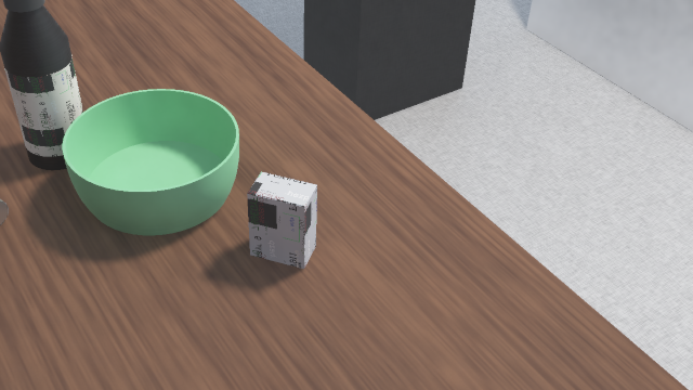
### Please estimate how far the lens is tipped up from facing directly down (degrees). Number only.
50

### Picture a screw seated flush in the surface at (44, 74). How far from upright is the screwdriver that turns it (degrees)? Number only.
90

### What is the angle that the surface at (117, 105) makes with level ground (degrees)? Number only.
89

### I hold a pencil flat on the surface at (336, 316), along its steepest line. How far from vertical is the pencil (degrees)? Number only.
90

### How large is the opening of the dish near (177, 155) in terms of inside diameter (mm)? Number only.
135

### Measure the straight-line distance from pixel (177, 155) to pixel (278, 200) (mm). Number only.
170

